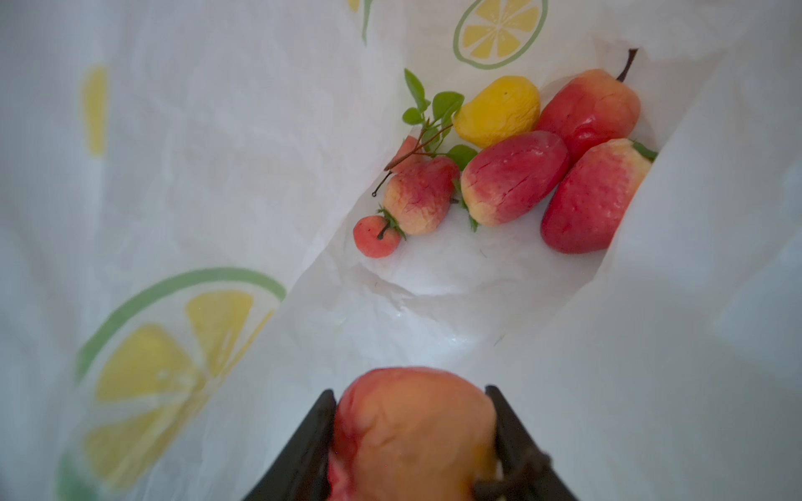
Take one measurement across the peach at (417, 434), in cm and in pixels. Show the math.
Actual size ≈ 4.0 cm
Opposite edges: (336, 434), (494, 434)
Size in pixels = 494 - 336 = 158 px
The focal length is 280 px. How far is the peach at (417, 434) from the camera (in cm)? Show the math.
Depth = focal length × actual size / size in pixels = 280 × 4.0 / 158 = 7.1 cm
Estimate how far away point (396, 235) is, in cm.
24.4
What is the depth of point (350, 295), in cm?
28.4
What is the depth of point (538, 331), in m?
0.19
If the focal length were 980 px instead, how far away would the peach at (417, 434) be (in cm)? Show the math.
Depth = focal length × actual size / size in pixels = 980 × 4.0 / 158 = 24.8 cm
